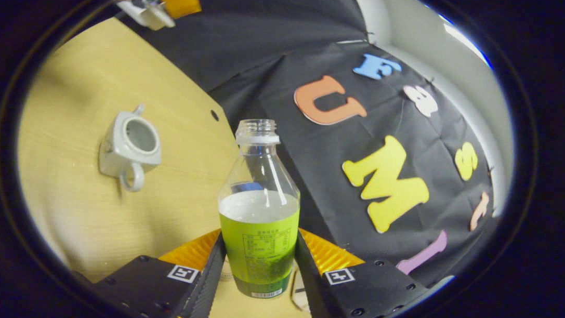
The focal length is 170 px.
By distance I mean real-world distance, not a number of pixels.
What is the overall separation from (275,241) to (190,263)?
0.176 ft

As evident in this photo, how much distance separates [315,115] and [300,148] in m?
0.206

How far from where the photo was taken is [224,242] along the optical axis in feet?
0.340

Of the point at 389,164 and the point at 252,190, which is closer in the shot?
the point at 252,190

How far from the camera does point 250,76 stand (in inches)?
36.60

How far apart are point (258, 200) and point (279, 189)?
0.015 metres

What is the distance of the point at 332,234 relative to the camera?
1.691ft

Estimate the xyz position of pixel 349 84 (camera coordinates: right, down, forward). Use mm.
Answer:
(390, -474, 804)

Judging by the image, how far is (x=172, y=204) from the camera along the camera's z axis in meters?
0.200

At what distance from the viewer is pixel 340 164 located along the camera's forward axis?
2.034 feet

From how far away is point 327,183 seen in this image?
1.964 ft

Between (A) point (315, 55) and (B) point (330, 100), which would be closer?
(B) point (330, 100)

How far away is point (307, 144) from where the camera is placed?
0.677 meters

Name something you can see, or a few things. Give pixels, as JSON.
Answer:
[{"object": "teapot lid", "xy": [153, 13]}, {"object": "white teapot", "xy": [130, 146]}, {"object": "green-labelled water bottle", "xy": [259, 216]}]

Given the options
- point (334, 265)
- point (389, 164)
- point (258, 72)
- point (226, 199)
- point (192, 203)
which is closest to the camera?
point (334, 265)

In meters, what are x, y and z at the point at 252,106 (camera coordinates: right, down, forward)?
(-0.149, -0.308, 0.816)

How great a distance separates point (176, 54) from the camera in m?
0.568

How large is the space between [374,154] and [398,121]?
28.5 cm
